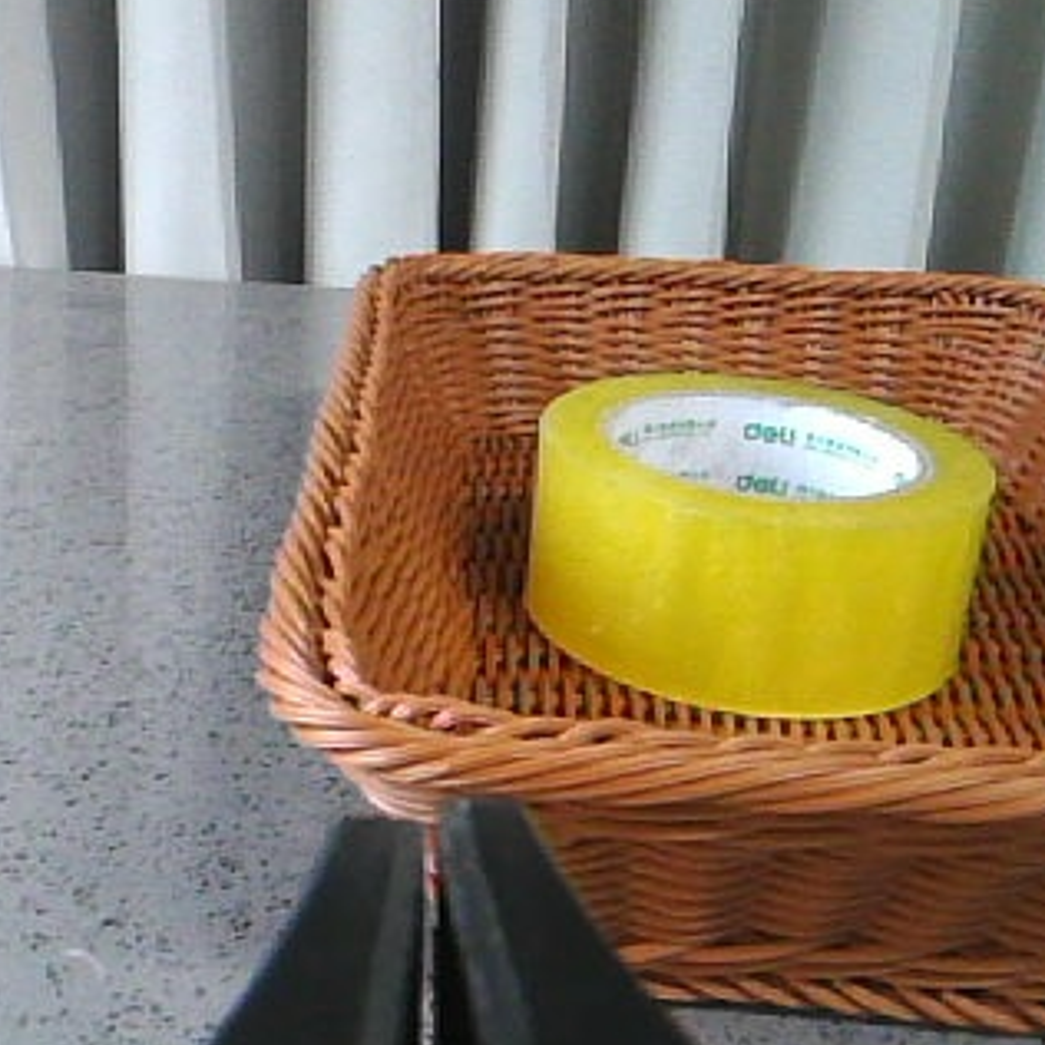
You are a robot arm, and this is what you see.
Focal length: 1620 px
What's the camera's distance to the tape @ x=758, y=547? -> 0.355 meters
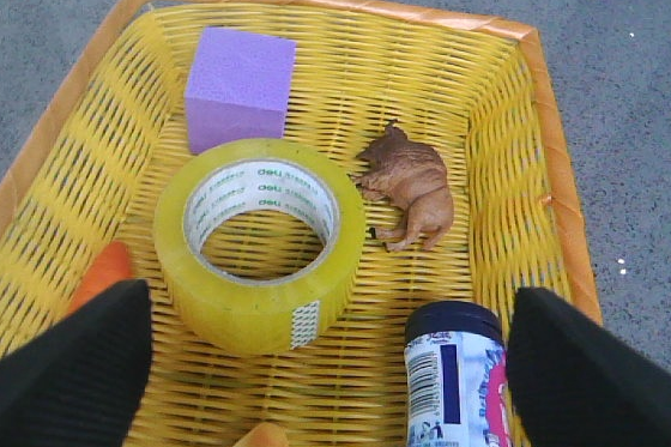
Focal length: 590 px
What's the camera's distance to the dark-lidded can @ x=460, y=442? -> 0.247 meters
